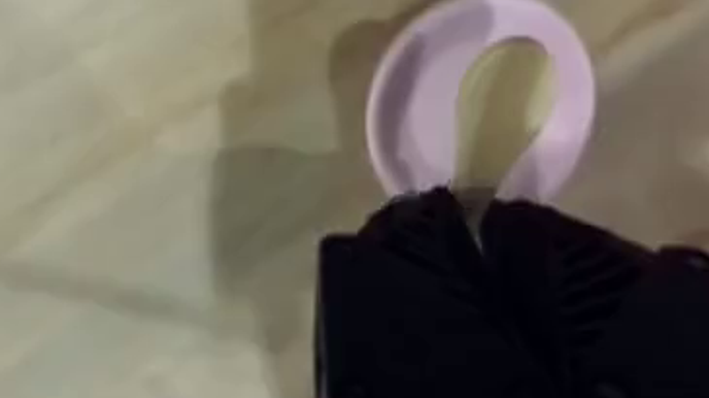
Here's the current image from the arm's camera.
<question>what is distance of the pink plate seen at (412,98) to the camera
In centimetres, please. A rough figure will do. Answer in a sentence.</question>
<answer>From where the picture was taken, the pink plate seen at (412,98) is about 23 centimetres away.</answer>
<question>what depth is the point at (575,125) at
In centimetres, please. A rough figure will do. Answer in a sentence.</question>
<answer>Measured from the camera, the point at (575,125) is 25 centimetres away.</answer>
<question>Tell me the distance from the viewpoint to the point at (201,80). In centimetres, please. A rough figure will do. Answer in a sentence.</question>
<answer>The range from the camera to the point at (201,80) is 22 centimetres.</answer>
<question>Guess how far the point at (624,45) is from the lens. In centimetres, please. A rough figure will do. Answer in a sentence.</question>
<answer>In camera coordinates, the point at (624,45) has a depth of 25 centimetres.</answer>
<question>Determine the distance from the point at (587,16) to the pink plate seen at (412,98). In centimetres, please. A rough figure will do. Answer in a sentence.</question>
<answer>The distance of the point at (587,16) from the pink plate seen at (412,98) is about 7 centimetres.</answer>
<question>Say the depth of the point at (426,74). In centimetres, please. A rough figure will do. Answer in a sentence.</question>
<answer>The image puts the point at (426,74) at a depth of 23 centimetres.</answer>
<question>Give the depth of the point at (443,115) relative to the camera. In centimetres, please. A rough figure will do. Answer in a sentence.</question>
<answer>The z-distance from the camera to the point at (443,115) is 24 centimetres.</answer>
